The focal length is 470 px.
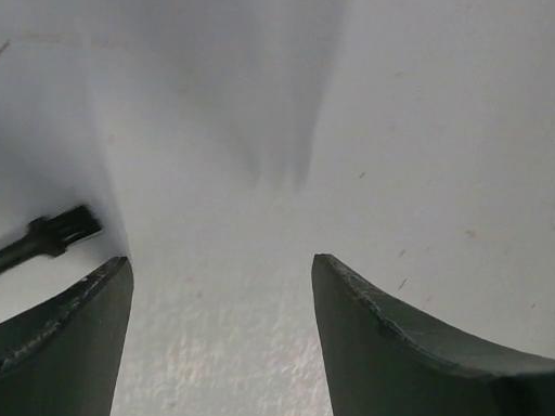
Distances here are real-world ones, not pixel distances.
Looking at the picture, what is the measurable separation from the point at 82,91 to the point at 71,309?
0.059 meters

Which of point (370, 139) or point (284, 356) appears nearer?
point (370, 139)

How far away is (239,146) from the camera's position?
14.7 centimetres

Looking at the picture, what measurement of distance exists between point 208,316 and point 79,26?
4.28 inches

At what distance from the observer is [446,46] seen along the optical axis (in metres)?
0.164

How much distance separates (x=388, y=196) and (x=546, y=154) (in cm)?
8.1

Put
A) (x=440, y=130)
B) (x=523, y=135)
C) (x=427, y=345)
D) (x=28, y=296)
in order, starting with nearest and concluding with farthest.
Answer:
(x=427, y=345) → (x=28, y=296) → (x=440, y=130) → (x=523, y=135)

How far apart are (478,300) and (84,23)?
0.714 ft

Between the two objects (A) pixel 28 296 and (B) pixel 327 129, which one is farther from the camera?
(B) pixel 327 129

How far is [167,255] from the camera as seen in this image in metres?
0.153

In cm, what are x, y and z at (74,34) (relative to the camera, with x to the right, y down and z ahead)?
(-5.1, -4.4, 11.2)

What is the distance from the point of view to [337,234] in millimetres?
182

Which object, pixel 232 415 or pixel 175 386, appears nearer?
pixel 175 386

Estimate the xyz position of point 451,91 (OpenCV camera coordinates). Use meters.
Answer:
(0.062, -0.042, 0.174)

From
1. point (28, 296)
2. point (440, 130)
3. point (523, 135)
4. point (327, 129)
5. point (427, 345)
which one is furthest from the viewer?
point (523, 135)

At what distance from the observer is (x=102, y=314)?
0.354 ft

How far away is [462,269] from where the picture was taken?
0.739 feet

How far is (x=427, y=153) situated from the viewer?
18.3cm

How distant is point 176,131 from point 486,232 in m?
0.153

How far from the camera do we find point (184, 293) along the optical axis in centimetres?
16.3

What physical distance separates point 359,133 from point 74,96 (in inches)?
3.70

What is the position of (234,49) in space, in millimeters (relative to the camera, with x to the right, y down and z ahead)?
(-13, -45, 132)

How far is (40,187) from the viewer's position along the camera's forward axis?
12.5cm
